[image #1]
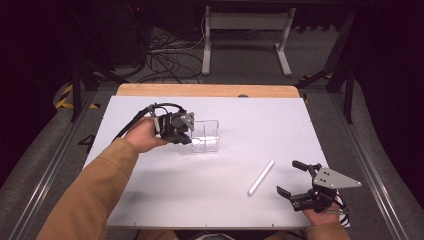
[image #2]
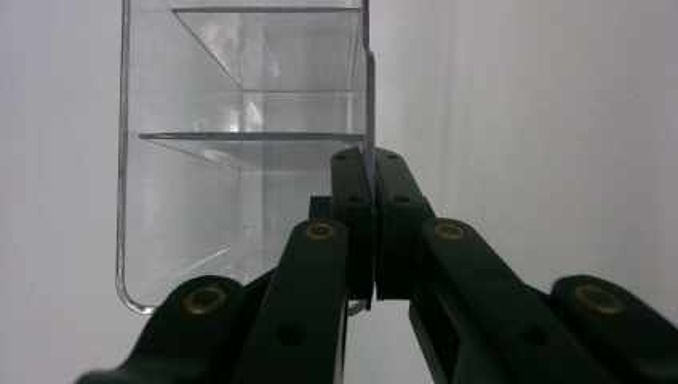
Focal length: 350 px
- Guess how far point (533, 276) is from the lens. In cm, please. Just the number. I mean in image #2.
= 18.6
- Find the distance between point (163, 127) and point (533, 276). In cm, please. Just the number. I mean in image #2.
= 19.3
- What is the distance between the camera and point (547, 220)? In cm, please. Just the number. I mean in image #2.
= 18.5
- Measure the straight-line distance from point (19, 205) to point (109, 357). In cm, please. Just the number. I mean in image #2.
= 11.7
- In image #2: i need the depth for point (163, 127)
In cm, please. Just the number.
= 13.3
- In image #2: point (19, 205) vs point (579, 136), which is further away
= point (19, 205)
